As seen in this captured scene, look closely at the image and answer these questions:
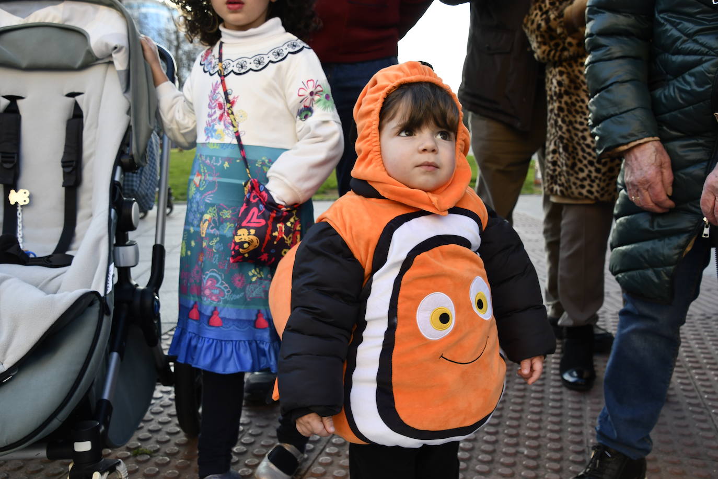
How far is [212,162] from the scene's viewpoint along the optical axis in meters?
2.16

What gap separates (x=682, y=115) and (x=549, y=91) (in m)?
1.19

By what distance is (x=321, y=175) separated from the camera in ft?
6.80

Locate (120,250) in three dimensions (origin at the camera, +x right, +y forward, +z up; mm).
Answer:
(-806, 2234, -38)

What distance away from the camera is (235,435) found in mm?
2193

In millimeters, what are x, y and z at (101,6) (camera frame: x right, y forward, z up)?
(-919, 2357, 830)

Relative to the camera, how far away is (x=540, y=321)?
5.74ft

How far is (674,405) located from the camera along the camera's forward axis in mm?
2801

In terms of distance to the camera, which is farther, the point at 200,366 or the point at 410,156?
the point at 200,366

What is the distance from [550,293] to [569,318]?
0.50 metres

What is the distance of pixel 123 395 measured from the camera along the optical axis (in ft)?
7.25

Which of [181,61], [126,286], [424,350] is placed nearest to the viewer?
[424,350]

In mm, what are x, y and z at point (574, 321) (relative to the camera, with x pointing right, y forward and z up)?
(1003, 3078, -383)

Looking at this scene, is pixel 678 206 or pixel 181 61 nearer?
pixel 678 206

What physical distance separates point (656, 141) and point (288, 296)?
1171 mm

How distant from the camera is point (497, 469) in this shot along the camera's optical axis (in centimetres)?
231

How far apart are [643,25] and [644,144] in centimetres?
37

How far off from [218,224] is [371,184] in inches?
26.9

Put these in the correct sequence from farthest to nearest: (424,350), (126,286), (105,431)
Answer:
(126,286), (105,431), (424,350)

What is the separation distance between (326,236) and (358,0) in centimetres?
121

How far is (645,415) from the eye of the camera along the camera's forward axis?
2037 millimetres

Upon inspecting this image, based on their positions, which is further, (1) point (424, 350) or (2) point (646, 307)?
(2) point (646, 307)

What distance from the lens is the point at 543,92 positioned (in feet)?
10.8
